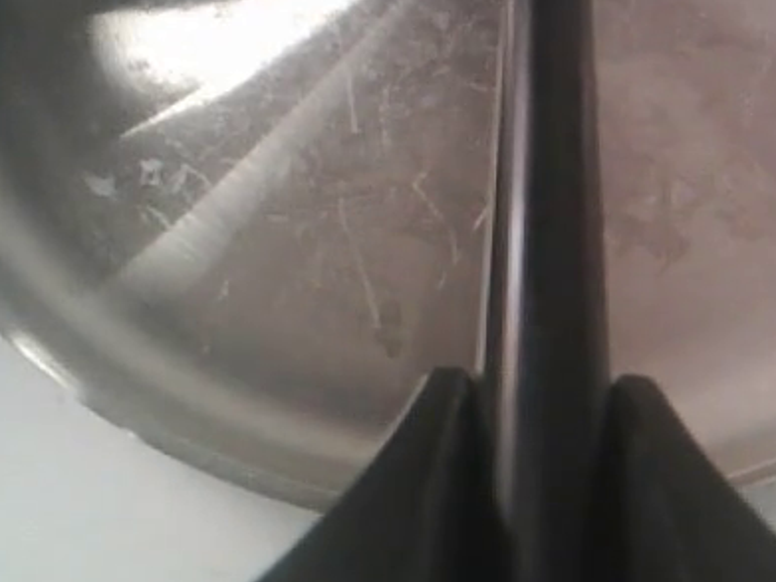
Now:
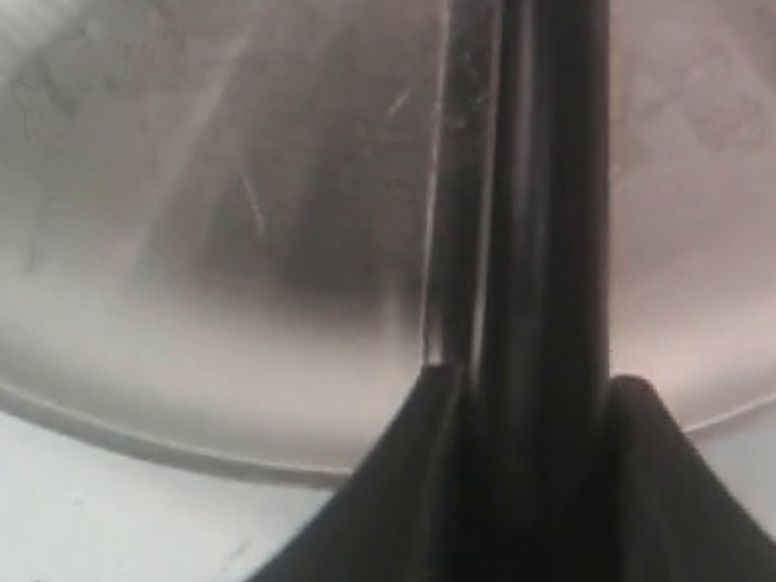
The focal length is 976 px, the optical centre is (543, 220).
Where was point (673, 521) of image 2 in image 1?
on the gripper
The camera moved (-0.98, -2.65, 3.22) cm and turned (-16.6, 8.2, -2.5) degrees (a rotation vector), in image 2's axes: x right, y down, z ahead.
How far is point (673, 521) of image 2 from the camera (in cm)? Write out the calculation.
Same point in image 1: it moves with the camera, so can't triangulate
Estimated depth ≈ 8.3 cm
